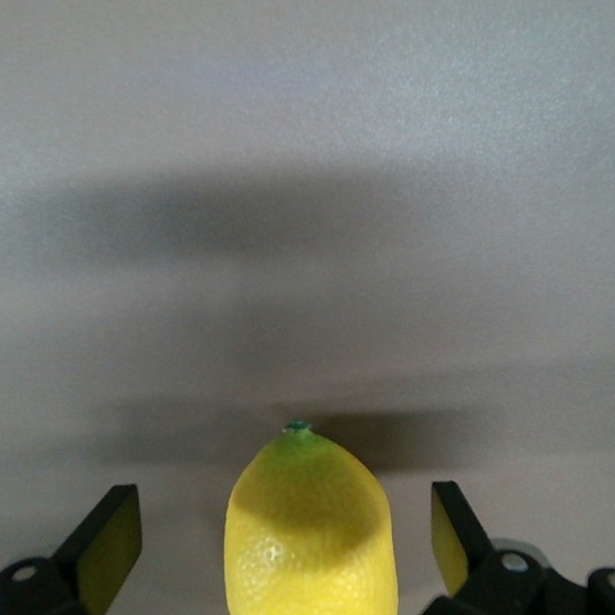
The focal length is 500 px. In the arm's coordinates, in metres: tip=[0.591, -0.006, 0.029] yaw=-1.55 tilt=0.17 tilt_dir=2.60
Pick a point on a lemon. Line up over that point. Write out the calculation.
Lemon: pixel (310, 533)
Where the gripper would land: (287, 490)
Error right in the image ≈ 0.010 m
Error up in the image ≈ 0.003 m
Image right, in the arm's axes = (cos(yaw), sin(yaw)) = (cos(-1.55), sin(-1.55)) = (0.021, -1.000)
Image up, in the arm's axes = (-sin(yaw), cos(yaw)) = (1.000, 0.021)
Move = error right × image right + error up × image up = 0.010 × (0.021, -1.000) + 0.003 × (1.000, 0.021) = (0.003, -0.010) m
New position = tip + move = (0.591, -0.006) + (0.003, -0.010) = (0.594, -0.016) m
Length of the move = √(0.003² + (-0.010)²) = 0.010 m
Already lined up (within 0.02 m)? 0.010 < 0.02, so yes
